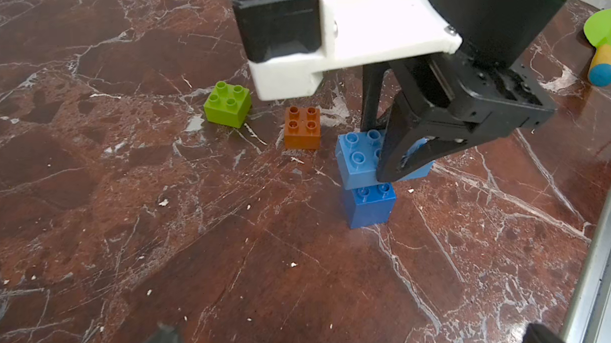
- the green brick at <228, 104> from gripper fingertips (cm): 25.1
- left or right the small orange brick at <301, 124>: left
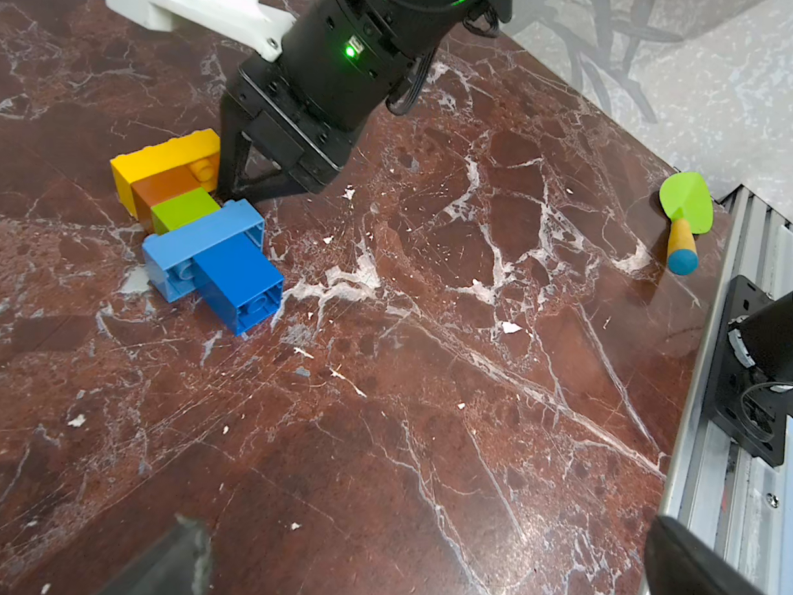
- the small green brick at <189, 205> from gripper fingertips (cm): 23.2
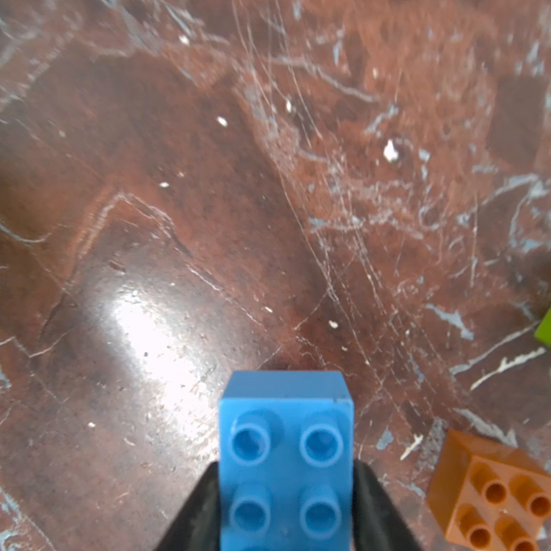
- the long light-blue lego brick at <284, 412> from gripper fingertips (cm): 2.5
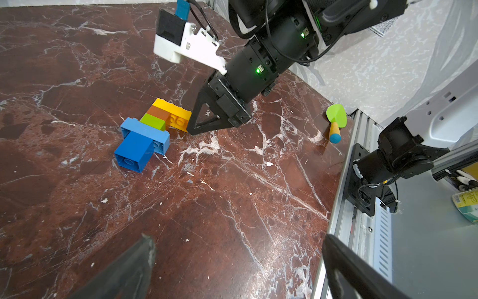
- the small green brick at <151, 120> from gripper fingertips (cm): 23.0
